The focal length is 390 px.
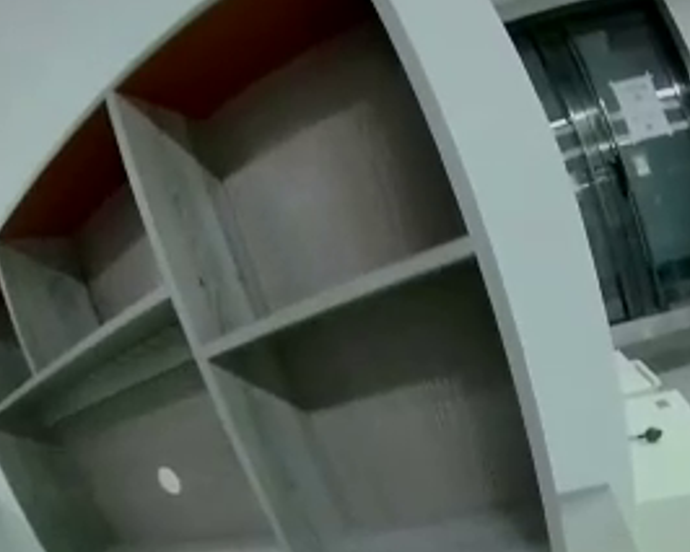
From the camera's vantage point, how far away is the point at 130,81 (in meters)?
0.363

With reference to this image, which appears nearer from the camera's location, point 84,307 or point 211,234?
point 211,234

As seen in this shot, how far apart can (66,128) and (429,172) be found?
574mm

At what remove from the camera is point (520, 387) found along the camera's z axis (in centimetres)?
24.4

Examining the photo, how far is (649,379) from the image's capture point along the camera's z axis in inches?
37.11

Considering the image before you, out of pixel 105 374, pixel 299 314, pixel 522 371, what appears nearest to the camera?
pixel 522 371

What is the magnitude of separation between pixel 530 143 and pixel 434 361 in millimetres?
231

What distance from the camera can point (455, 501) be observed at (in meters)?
0.374

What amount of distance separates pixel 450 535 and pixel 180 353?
40.7cm

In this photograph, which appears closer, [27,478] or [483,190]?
[483,190]

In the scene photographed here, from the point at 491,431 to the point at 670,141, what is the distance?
336.1 centimetres

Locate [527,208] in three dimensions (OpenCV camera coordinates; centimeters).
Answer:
(16.9, -7.0, 35.9)

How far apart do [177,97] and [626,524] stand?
62.0 centimetres

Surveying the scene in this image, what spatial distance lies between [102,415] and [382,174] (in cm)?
59.1

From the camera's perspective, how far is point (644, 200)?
2.588 m

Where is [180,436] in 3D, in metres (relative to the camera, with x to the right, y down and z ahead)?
(-0.251, 0.227, 0.524)

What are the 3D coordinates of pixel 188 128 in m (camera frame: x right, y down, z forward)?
(-0.179, -0.178, 0.455)

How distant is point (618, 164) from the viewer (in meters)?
2.657

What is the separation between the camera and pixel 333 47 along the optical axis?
1.379ft

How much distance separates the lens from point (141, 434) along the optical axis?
555 millimetres

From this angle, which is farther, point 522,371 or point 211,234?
point 211,234

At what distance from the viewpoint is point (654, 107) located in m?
2.540

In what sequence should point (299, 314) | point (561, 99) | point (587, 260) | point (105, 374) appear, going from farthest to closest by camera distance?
point (561, 99)
point (105, 374)
point (587, 260)
point (299, 314)
